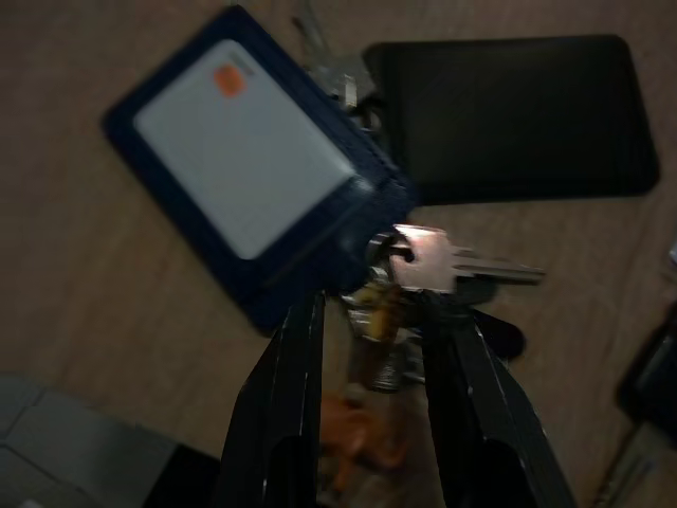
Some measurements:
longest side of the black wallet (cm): 10
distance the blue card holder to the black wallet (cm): 10
